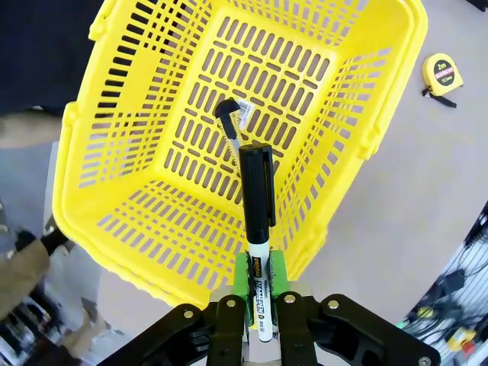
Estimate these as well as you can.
[request] Can you estimate how wide the black cap seen at (255, 156) actually is (millimetres)?
[reply] 15 millimeters
[request] Give an estimate of the overall length of the black cap seen at (255, 156). [millimetres]
[reply] 48 millimeters
